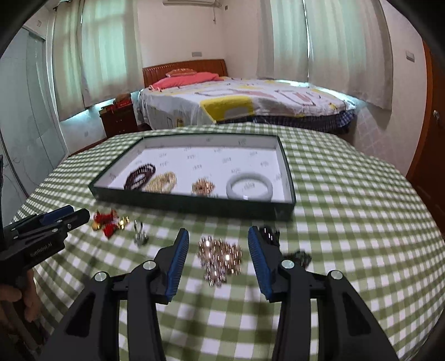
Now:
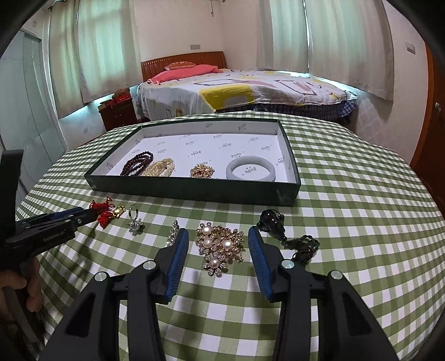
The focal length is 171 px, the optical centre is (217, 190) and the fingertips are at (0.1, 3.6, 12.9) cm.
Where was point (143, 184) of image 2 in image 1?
[147, 197]
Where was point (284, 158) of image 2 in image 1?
[282, 174]
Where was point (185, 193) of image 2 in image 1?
[187, 207]
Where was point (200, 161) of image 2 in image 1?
[201, 175]
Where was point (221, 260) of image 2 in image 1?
[221, 272]
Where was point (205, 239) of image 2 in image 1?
[206, 252]
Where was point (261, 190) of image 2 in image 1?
[259, 206]
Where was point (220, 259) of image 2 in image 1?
[220, 271]
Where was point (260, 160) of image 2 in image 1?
[258, 176]
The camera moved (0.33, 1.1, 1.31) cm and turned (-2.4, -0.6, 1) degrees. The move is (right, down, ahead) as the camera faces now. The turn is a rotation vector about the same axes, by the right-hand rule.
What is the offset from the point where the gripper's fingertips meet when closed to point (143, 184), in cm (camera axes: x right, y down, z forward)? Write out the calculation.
Match in image 1: (147, 197)
Lens distortion: small
Corrected for the turn = (147, 197) rotated by (2.4, 0.6, -1) degrees = (149, 191)
Disparity in y = 191 - 184 = 7 px, too small to triangulate
Depth ≈ 21.0 cm
Right of the camera ≈ -9.7 cm
Down from the camera ≈ -0.8 cm
Offset = (right, down, depth) - fingertips = (-9.7, -0.8, 21.0) - (0.1, 3.6, 12.9) = (-9.8, -4.4, 8.1) cm
Between the fingers? no
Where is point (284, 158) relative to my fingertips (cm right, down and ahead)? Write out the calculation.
Match in image 1: (282, 174)
Lens distortion: small
Corrected for the turn = (282, 174) rotated by (2.4, 0.6, -1) degrees = (284, 166)
Disparity in y = 166 - 158 = 8 px, too small to triangulate
Depth ≈ 25.3 cm
Right of the camera ≈ 10.6 cm
Down from the camera ≈ -5.1 cm
Offset = (right, down, depth) - fingertips = (10.6, -5.1, 25.3) - (0.1, 3.6, 12.9) = (10.5, -8.7, 12.4) cm
Between the fingers? no
